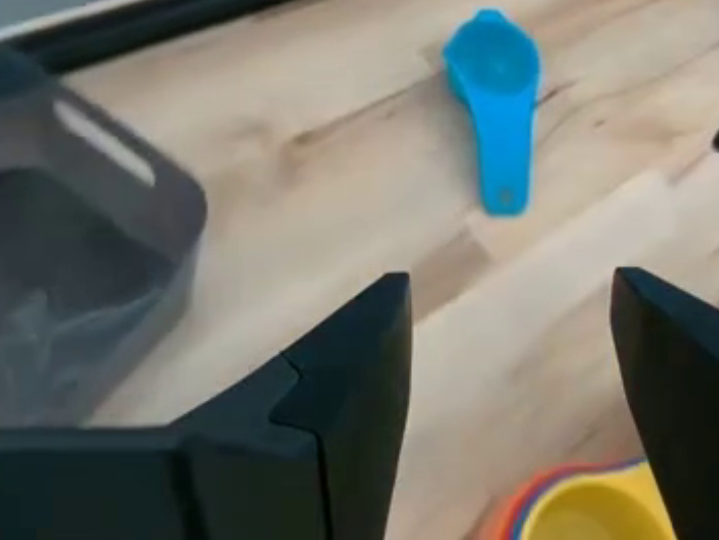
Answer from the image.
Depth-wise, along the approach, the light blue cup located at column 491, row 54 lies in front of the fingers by 0.348 m.
